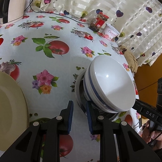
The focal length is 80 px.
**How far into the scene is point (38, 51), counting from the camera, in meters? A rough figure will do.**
Looking through the camera, point (38, 51) is about 0.17m away.

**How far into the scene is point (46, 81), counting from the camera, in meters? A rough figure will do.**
Looking through the camera, point (46, 81) is about 0.15m away.

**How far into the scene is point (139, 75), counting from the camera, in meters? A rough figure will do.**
Looking through the camera, point (139, 75) is about 0.81m away.

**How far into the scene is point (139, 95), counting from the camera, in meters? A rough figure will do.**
Looking through the camera, point (139, 95) is about 0.80m away.

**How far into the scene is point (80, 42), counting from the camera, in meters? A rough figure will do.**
Looking through the camera, point (80, 42) is about 0.27m away.

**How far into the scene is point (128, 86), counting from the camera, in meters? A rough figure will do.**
Looking through the camera, point (128, 86) is about 0.14m away.

